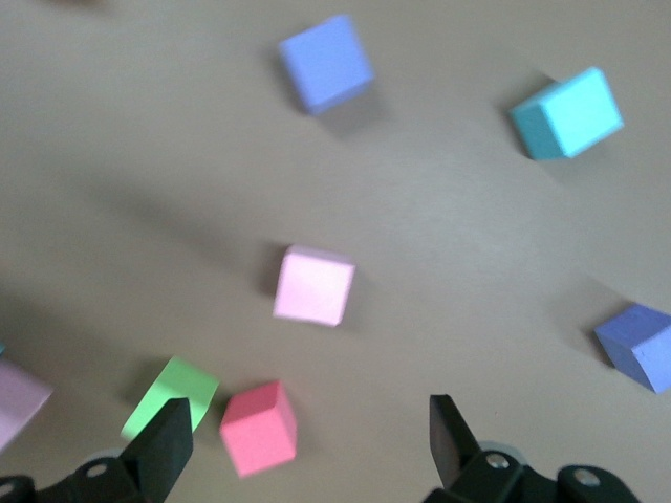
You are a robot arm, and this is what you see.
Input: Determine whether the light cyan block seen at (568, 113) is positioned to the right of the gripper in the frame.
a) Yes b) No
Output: a)
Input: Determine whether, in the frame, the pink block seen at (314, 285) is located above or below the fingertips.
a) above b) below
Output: a)
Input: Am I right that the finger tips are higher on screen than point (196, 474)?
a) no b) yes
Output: b)
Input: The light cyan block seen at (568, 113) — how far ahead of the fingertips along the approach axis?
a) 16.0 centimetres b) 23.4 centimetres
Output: b)
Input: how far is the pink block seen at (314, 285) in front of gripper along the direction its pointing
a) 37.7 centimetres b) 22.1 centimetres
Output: b)
